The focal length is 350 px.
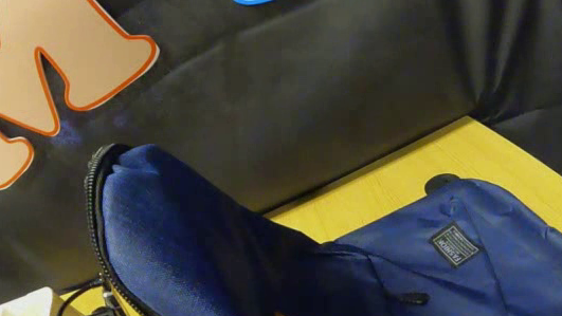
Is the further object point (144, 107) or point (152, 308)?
point (144, 107)

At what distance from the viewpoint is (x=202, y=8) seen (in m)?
0.38

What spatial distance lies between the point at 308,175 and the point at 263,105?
0.15 m

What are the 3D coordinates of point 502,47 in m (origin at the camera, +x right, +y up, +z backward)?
(0.374, 0.218, -0.454)

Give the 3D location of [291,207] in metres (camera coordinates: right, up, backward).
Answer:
(0.018, -0.094, -0.557)

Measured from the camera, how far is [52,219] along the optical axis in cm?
48.0

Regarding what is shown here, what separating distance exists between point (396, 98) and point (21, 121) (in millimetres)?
556

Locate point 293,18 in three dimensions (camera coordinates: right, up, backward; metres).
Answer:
(0.018, 0.203, -0.399)

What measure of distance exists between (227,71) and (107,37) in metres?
0.17

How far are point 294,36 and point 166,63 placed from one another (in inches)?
6.62

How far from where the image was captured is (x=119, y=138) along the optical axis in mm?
434

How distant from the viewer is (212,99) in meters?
0.43

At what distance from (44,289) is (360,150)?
0.52 m

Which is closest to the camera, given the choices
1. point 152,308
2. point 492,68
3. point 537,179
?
point 152,308

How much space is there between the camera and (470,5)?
16.38 inches

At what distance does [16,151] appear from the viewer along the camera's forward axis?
1.308 ft

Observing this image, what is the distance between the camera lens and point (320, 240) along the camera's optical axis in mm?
467

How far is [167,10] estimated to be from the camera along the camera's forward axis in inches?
14.45

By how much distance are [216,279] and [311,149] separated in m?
0.41

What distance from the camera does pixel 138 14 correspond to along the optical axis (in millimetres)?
361

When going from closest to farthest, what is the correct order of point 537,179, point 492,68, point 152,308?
point 152,308 < point 537,179 < point 492,68

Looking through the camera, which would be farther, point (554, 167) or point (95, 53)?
point (554, 167)

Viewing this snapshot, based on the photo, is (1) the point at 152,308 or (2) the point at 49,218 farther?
(2) the point at 49,218
